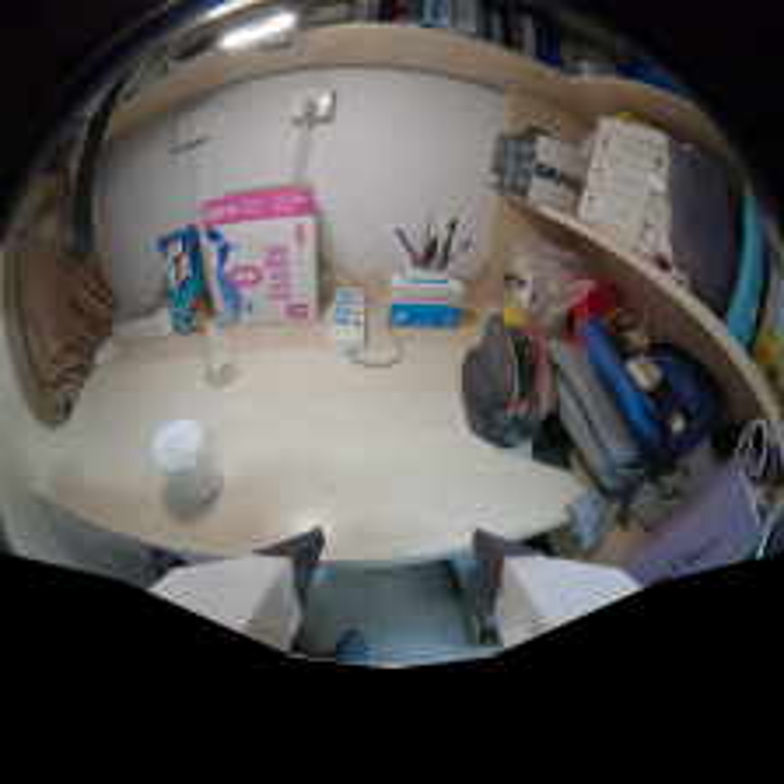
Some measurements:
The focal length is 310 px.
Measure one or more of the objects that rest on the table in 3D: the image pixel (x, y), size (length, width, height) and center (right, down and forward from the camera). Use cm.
1. white tissue roll: [183, 449]; [7.4, 6.8, 7.6]; [-23.7, 8.7, 29.9] cm

